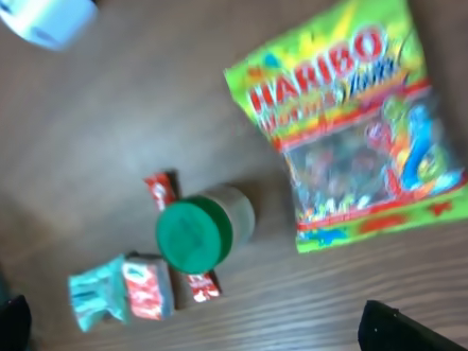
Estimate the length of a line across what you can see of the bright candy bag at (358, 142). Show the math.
Physical size ≈ 17.8 cm
Opposite edges: (308, 22), (396, 230)
Apparent size = √((396 - 308)² + (230 - 22)²) = 226 px
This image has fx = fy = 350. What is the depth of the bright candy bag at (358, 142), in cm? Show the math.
Depth = focal length × physical size / apparent size = 350 × 17.8 / 226 = 27.6 cm
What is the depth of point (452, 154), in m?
0.243
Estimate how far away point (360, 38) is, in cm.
25.2
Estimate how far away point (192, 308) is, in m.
0.410
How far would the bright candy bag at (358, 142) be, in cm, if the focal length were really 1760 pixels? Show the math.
Depth = focal length × physical size / apparent size = 1760 × 17.8 / 226 = 138.6 cm
